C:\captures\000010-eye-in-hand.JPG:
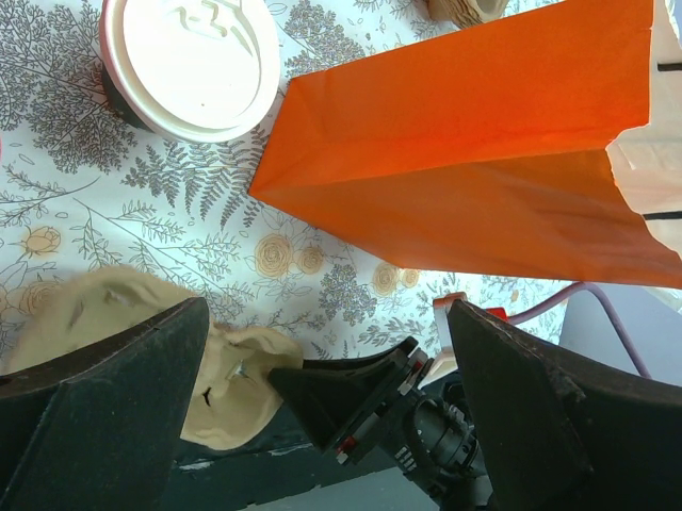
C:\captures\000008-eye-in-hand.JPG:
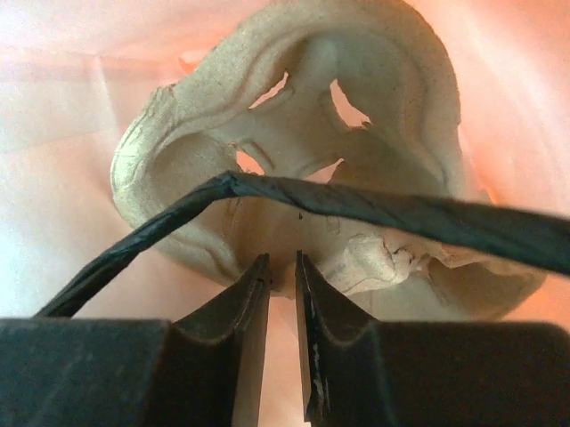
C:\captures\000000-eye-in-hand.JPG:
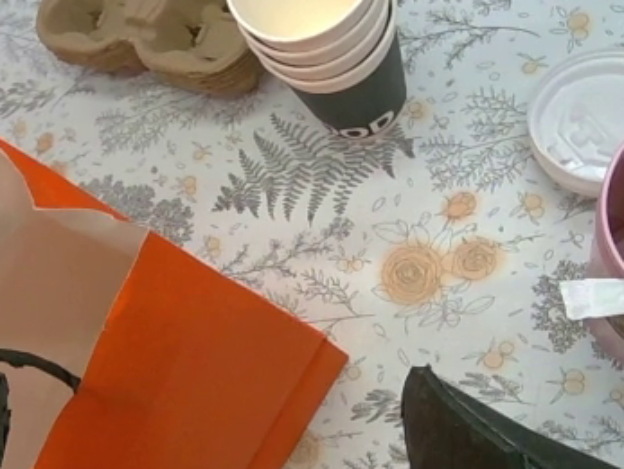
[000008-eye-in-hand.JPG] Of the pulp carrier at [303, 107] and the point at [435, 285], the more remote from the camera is the point at [435, 285].
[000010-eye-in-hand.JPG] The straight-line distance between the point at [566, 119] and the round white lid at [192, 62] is 17.5 centimeters.
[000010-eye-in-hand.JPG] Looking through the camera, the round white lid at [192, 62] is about 20.2 centimeters away.
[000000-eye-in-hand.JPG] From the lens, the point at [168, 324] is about 27.4 centimeters away.
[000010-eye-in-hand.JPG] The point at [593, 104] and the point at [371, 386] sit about 22.7 centimeters from each other.
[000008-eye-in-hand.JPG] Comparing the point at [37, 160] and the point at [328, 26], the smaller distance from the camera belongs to the point at [328, 26].
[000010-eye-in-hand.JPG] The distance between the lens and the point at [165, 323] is 11.4 centimeters.
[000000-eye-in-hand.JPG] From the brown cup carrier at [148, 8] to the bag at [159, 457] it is 37.1 centimeters.
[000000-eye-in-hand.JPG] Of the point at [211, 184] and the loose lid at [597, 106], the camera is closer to the loose lid at [597, 106].
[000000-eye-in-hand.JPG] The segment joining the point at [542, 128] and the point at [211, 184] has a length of 24.1 centimeters.
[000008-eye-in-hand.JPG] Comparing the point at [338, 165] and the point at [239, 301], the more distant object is the point at [338, 165].
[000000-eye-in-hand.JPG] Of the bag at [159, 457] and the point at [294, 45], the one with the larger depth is the point at [294, 45].
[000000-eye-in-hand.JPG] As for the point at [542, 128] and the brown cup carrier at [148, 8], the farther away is the brown cup carrier at [148, 8].
